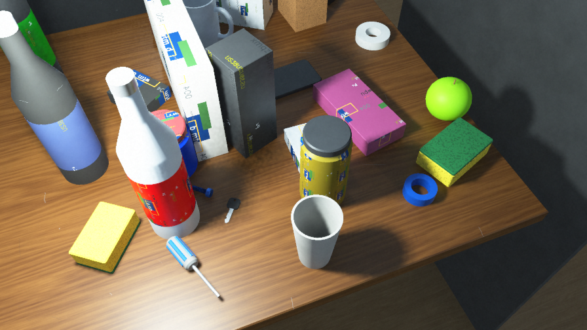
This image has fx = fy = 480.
* **depth of the box located at (359, 110) (inches):** 33.3
* **camera-nearest of the spot at pixel (582, 117) and the bottle located at (152, 160):** bottle located at (152, 160)
* **deeper object, the spot at pixel (139, 101) vs the spot at pixel (86, 139):** spot at pixel (86, 139)
